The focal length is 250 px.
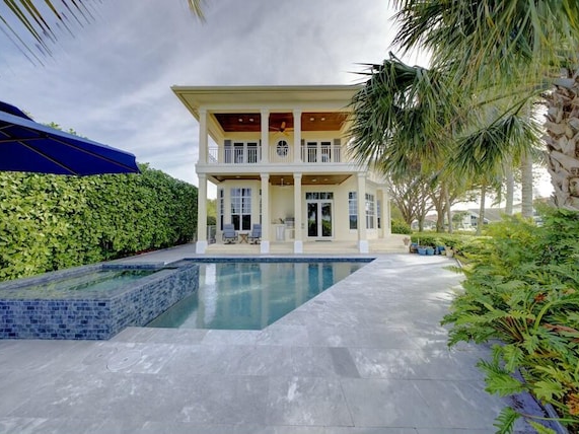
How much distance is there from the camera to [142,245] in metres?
10.3

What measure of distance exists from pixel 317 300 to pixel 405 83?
13.8 ft

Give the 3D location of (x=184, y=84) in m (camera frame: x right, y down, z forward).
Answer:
(-4.54, -5.68, 10.49)

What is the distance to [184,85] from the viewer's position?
10.3m

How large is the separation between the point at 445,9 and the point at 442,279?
5.76m

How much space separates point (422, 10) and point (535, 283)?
3312 mm

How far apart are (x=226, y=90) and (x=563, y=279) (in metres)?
11.4

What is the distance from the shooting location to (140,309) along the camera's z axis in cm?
385

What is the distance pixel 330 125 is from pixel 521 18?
37.5ft

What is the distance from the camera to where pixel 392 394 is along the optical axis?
2.20 meters

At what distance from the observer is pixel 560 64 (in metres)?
3.20

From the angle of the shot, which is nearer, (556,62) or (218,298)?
(556,62)

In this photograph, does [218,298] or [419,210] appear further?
[419,210]

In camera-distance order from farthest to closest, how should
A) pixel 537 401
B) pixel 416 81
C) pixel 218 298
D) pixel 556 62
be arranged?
pixel 218 298 → pixel 416 81 → pixel 556 62 → pixel 537 401

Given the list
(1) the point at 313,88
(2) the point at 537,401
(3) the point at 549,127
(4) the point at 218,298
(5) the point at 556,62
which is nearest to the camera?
(2) the point at 537,401

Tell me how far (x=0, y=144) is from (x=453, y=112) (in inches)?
270

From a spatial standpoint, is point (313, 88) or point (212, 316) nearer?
point (212, 316)

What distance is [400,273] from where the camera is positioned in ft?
23.8

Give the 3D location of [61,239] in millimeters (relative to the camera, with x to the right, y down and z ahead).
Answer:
(-6112, 614, 6426)

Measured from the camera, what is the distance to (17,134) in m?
2.52

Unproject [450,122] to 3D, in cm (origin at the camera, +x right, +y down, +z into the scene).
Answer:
(306, -180, 480)

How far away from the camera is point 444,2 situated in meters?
2.53

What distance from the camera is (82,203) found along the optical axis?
23.1 ft
